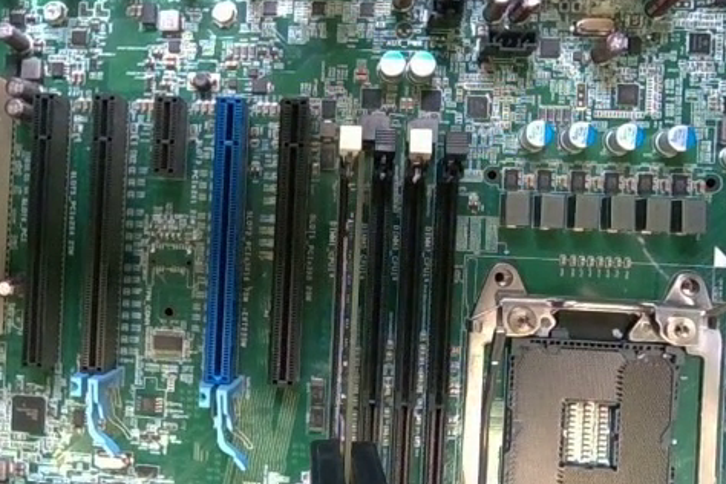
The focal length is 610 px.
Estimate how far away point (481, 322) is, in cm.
18.9
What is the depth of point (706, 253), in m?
0.185
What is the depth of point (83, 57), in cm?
20.4
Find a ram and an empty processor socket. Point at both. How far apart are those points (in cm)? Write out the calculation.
Ram: pixel (343, 317), depth ≈ 19.4 cm
Empty processor socket: pixel (590, 426), depth ≈ 18.7 cm
Gap in the image plane ≈ 8.4 cm
Depth gap = 19.4 − 18.7 = 0.7 cm
Straight-line distance = √(gap in the image plane² + depth gap²) = √(8.4² + 0.7²) = 8.4 cm
